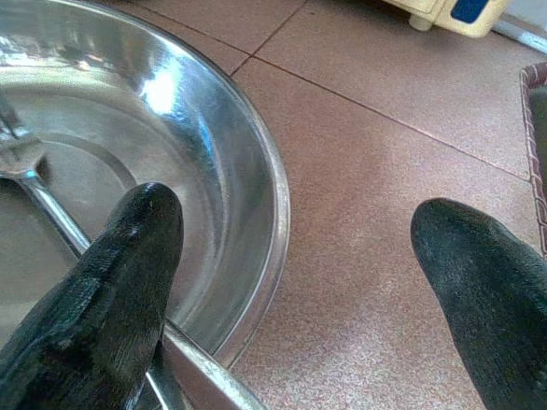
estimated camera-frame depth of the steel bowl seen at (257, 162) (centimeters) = 14.2
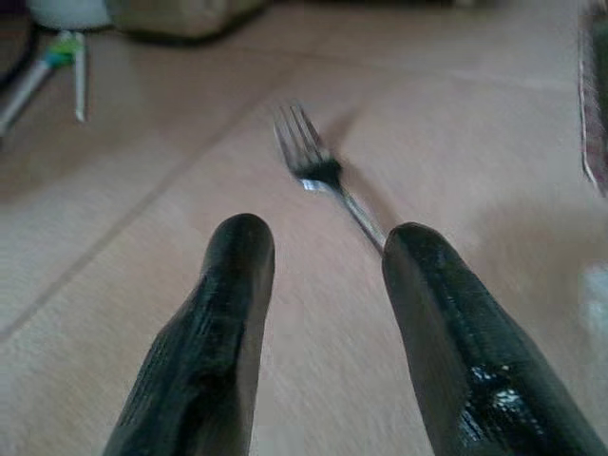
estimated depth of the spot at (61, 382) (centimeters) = 13.5
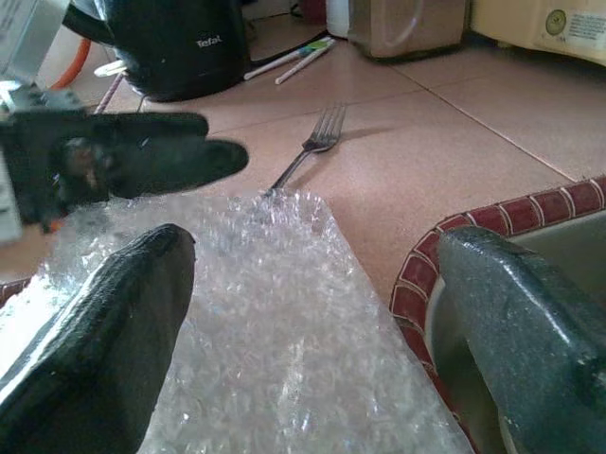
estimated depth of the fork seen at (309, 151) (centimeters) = 30.2
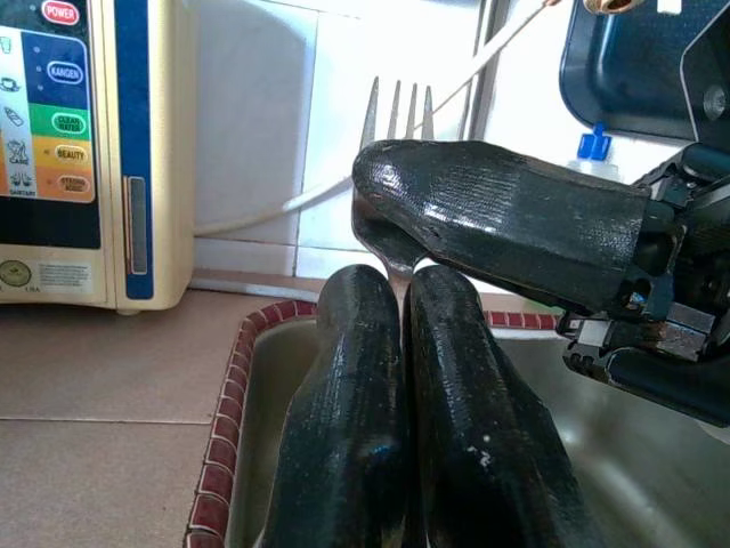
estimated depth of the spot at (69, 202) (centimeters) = 30.2
